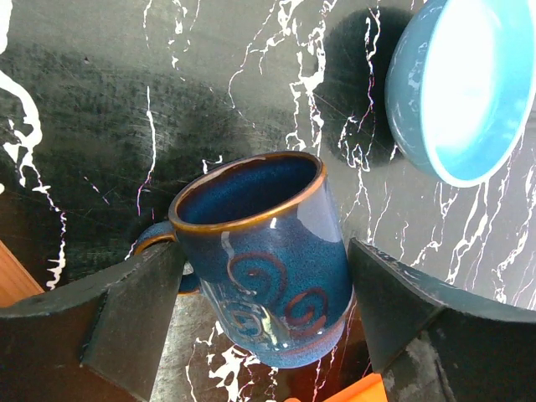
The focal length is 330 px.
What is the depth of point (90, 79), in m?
0.123
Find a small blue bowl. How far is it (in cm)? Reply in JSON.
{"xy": [461, 87], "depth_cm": 21.7}
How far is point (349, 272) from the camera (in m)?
0.136
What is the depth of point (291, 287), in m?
0.111
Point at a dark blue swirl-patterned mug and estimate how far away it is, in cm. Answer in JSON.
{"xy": [254, 225], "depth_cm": 10.4}
